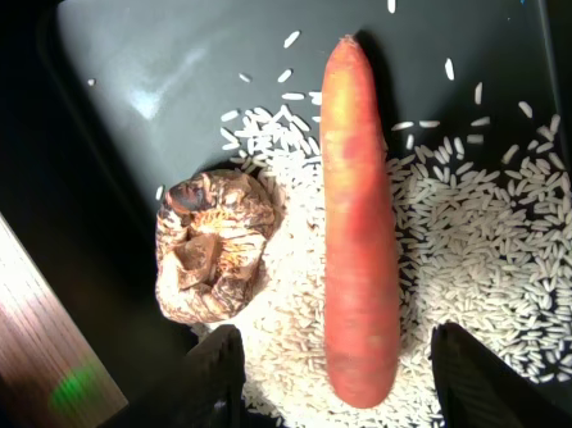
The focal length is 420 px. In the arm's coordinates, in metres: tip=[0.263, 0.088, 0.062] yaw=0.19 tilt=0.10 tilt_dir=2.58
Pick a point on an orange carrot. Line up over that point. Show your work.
Orange carrot: at (359, 222)
Going straight down, the gripper lands at: (346, 240)
Offset right in the picture ≈ 0.004 m
Offset up in the picture ≈ 0.006 m
Picture right, in the arm's axes = (cos(yaw), sin(yaw)) = (cos(0.19), sin(0.19)) = (0.982, 0.189)
Picture up, in the arm's axes = (-sin(yaw), cos(yaw)) = (-0.189, 0.982)
Move = offset right × picture right + offset up × picture up = 0.004 × (0.982, 0.189) + 0.006 × (-0.189, 0.982) = (0.003, 0.007) m
Target = tip + move = (0.263, 0.088) + (0.003, 0.007) = (0.266, 0.095) m
Length of the move = √(0.003² + 0.007²) = 0.008 m
Lined up before the move (within 0.02 m)? 0.008 < 0.02, so yes
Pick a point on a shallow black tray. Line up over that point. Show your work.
Shallow black tray: at (180, 44)
Going straight down, the gripper lands at: (346, 240)
Offset right in the picture ≈ -0.059 m
Offset up in the picture ≈ 0.061 m
Picture right, in the arm's axes = (cos(yaw), sin(yaw)) = (cos(0.19), sin(0.19)) = (0.982, 0.189)
Picture up, in the arm's axes = (-sin(yaw), cos(yaw)) = (-0.189, 0.982)
Move = offset right × picture right + offset up × picture up = -0.059 × (0.982, 0.189) + 0.061 × (-0.189, 0.982) = (-0.069, 0.049) m
Target = tip + move = (0.263, 0.088) + (-0.069, 0.049) = (0.194, 0.137) m
Length of the move = √((-0.069)² + 0.049²) = 0.085 m
Lined up before the move (within 0.02 m)? 0.085 ≥ 0.02, so no
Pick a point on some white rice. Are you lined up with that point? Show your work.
White rice: at (477, 262)
Going straight down, the gripper lands at: (346, 240)
Offset right in the picture ≈ 0.051 m
Offset up in the picture ≈ -0.017 m
Picture right, in the arm's axes = (cos(yaw), sin(yaw)) = (cos(0.19), sin(0.19)) = (0.982, 0.189)
Picture up, in the arm's axes = (-sin(yaw), cos(yaw)) = (-0.189, 0.982)
Move = offset right × picture right + offset up × picture up = 0.051 × (0.982, 0.189) + (-0.017) × (-0.189, 0.982) = (0.053, -0.007) m
Target = tip + move = (0.263, 0.088) + (0.053, -0.007) = (0.316, 0.081) m
Length of the move = √(0.053² + (-0.007)²) = 0.053 m
Lined up (within 0.02 m)? 0.053 ≥ 0.02, so no
